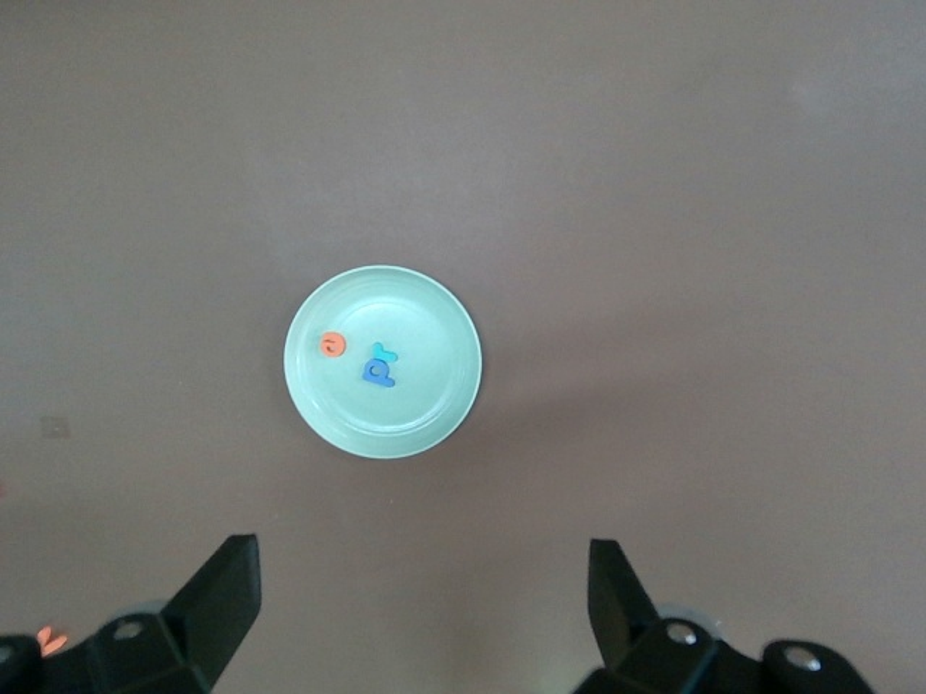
Along its own axes, the gripper should go toward the green plate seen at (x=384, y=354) by 7.1 cm left and 0.5 cm up.
Only counting the approach direction, the green plate is forward of the fingertip plane by 42.7 cm.
